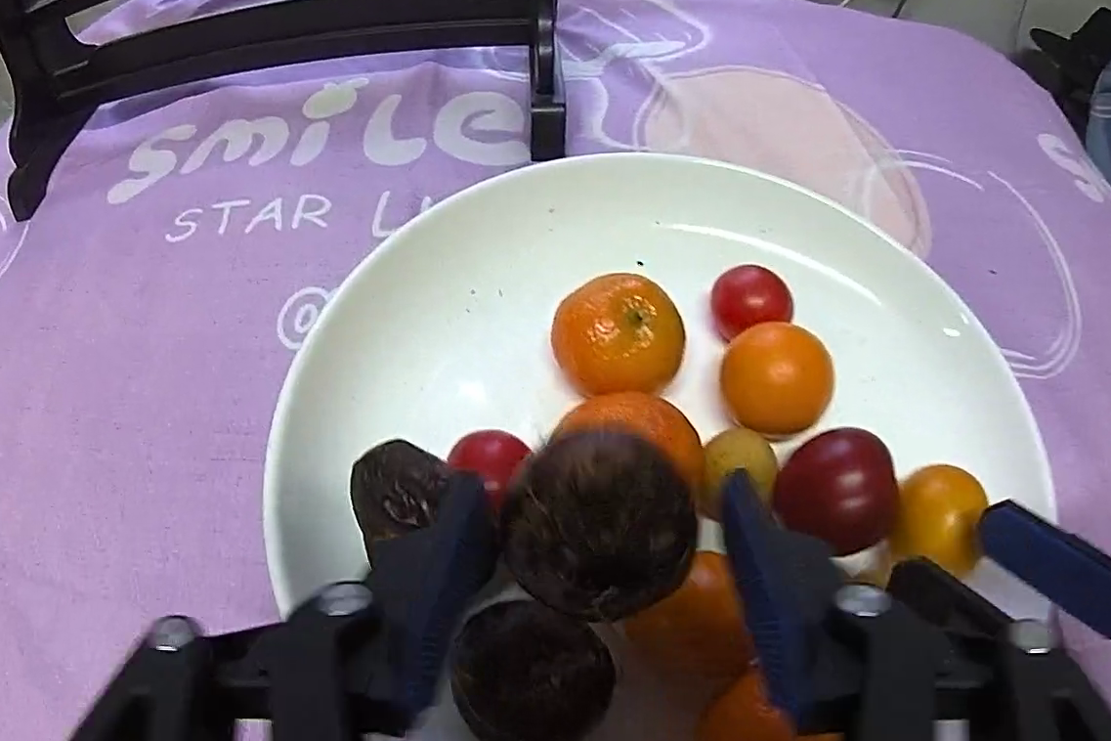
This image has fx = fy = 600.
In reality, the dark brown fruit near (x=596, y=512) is 0.037 metres wide.
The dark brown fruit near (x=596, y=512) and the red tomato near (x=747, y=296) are 0.123 metres apart.
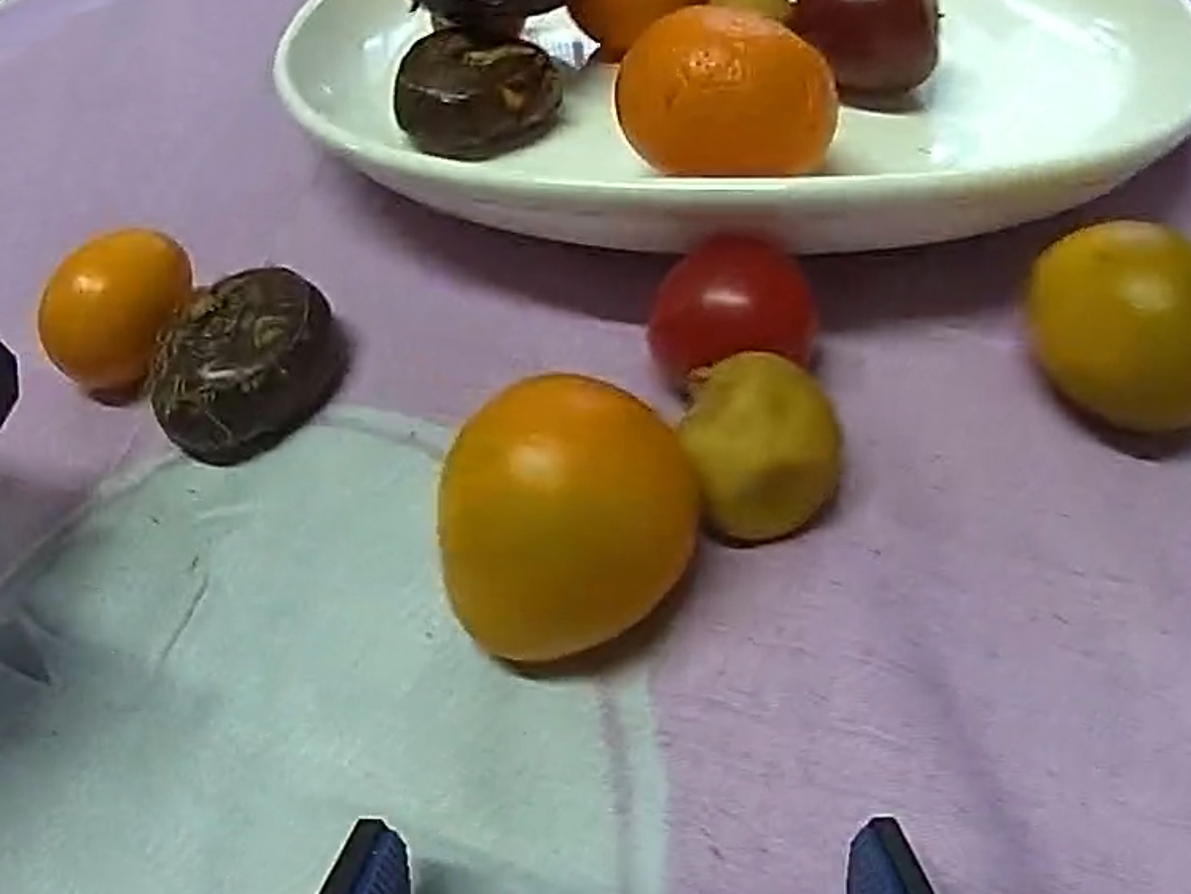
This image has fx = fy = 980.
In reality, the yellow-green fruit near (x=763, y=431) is 0.023 metres wide.
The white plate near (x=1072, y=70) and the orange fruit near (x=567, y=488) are 0.208 metres apart.
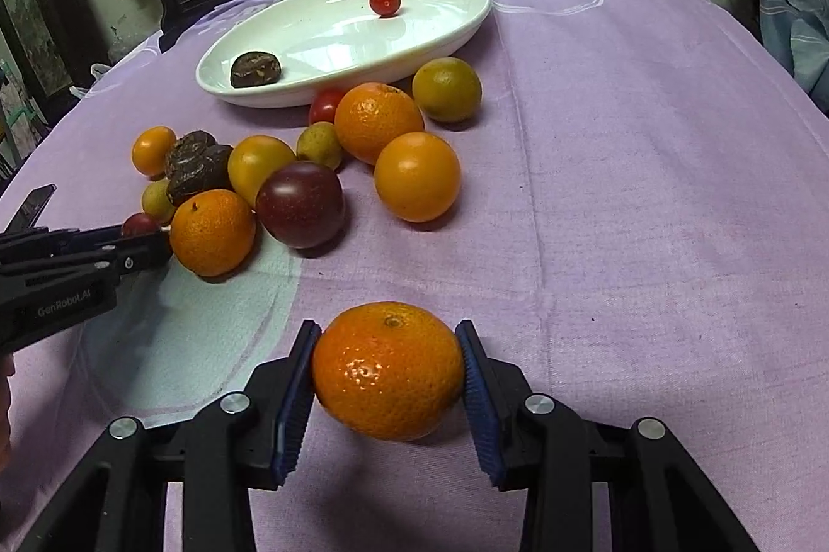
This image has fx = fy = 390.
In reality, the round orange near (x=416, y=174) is 0.037 metres wide.
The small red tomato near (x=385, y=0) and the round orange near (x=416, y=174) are 0.254 metres apart.
